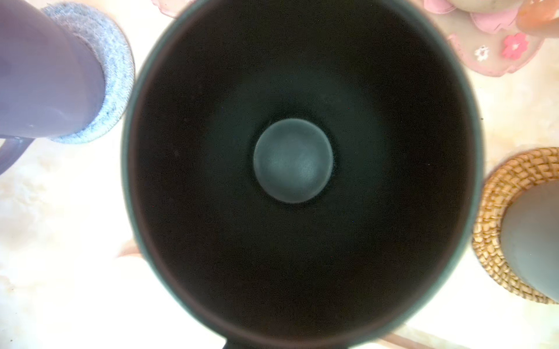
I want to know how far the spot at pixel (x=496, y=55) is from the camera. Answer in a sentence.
The range from the camera to the spot at pixel (x=496, y=55) is 5.7 inches.
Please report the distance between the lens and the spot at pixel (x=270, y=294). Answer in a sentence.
The camera depth at the spot at pixel (x=270, y=294) is 2.7 inches.
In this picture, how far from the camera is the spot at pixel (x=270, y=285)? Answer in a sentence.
The spot at pixel (x=270, y=285) appears at a camera distance of 2.8 inches.
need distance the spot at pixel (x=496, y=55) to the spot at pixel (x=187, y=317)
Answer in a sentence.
The real-world distance between the spot at pixel (x=496, y=55) and the spot at pixel (x=187, y=317) is approximately 12.2 inches.
